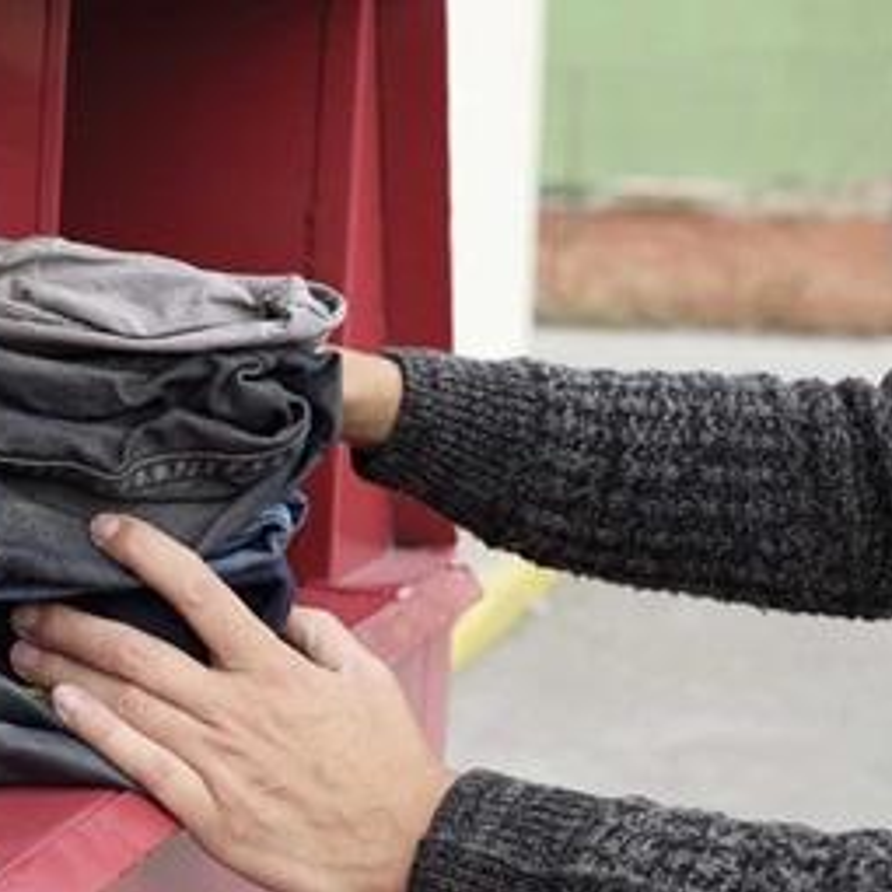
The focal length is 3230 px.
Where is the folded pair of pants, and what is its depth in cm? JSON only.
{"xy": [92, 295], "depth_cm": 129.4}
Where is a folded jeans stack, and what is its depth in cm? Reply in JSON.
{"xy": [64, 452], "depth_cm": 126.3}
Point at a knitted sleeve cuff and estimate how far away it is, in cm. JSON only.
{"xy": [456, 435], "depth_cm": 153.1}
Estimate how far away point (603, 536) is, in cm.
154.7
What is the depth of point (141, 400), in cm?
127.5
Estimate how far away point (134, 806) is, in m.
1.258
